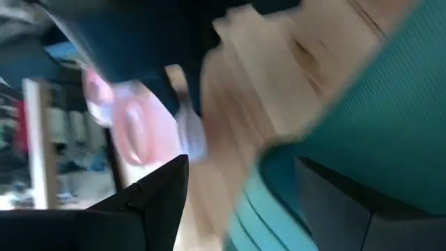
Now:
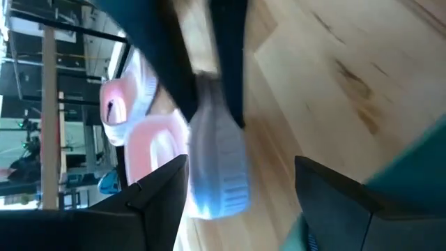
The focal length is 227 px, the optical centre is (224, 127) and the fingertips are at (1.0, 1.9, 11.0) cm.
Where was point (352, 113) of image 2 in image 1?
[303, 80]
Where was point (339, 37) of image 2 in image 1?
[293, 17]
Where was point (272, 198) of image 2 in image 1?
[238, 141]
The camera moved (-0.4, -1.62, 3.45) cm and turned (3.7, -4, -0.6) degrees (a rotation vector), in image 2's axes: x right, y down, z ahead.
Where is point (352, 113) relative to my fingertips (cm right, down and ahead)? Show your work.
Same point in image 1: (303, 80)
Lens distortion: small
Corrected for the turn = (303, 80) rotated by (-3.7, 4, 0.6) degrees = (321, 95)
Shift in x = 321 − 352 = -31 px
Pixels from centre = 321 − 224 = 97 px
Depth = (focal length × move right − pixels from centre × move ahead) ÷ shift = (227 × (-0.4) − 97 × 3.45) ÷ (-31) = (-90.8 − 334.65) ÷ (-31) = -425.45 ÷ (-31) = 13.7 cm
Right of the camera = (x − centre x) × depth ÷ focal length = (352 − 224) × 13.7 ÷ 227 = 7.7 cm
Down from the camera = (y − centre y) × depth ÷ focal length = (113 − 127) × 13.7 ÷ 227 = -0.8 cm
From the fingertips = (right, down, depth) − fingertips = (7.7, -0.8, 13.7) − (1.0, 1.9, 11.0) = (6.7, -2.7, 2.7) cm
Between the fingers? no
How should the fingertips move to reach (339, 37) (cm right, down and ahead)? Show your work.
Same point in image 1: (293, 17)
Lens distortion: small
Corrected for the turn = (293, 17) rotated by (-3.7, 4, 0.6) degrees = (310, 33)
Shift in x = 310 − 339 = -29 px
Pixels from centre = 310 − 224 = 86 px
Depth = (focal length × move right − pixels from centre × move ahead) ÷ shift = (227 × (-0.4) − 86 × 3.45) ÷ (-29) = (-90.8 − 296.7) ÷ (-29) = -387.5 ÷ (-29) = 13.4 cm
Right of the camera = (x − centre x) × depth ÷ focal length = (339 − 224) × 13.4 ÷ 227 = 6.8 cm
Down from the camera = (y − centre y) × depth ÷ focal length = (37 − 127) × 13.4 ÷ 227 = -5.3 cm
From the fingertips = (right, down, depth) − fingertips = (6.8, -5.3, 13.4) − (1.0, 1.9, 11.0) = (5.8, -7.2, 2.4) cm
Between the fingers? no
